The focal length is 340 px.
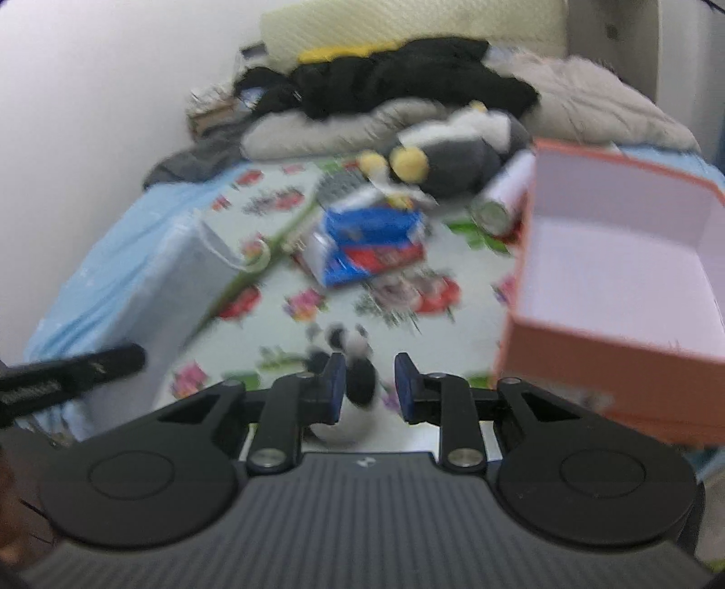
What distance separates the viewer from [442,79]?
605 mm

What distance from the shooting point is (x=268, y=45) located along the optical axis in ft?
5.37

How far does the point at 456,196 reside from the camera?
52.5 cm

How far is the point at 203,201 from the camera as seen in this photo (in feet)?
2.25

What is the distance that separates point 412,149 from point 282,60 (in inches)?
71.16

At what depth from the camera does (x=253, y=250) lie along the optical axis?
509 mm

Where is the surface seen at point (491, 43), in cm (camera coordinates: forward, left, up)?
(145.0, -69.9, 134.9)

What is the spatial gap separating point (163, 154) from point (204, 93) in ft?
1.44

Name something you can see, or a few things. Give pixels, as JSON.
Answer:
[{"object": "small panda plush", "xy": [351, 359]}]

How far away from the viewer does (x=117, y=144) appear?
46.08 inches

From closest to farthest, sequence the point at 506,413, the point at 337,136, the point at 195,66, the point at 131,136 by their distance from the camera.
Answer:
the point at 506,413 < the point at 337,136 < the point at 131,136 < the point at 195,66

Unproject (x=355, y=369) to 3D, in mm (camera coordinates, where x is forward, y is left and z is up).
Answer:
(244, 9, -64)

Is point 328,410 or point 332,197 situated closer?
point 328,410

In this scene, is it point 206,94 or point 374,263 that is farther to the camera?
point 206,94

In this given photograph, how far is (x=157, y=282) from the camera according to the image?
184 mm

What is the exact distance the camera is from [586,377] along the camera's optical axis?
0.597 ft

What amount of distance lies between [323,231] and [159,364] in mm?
251

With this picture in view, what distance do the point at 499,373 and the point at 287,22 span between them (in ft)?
7.07
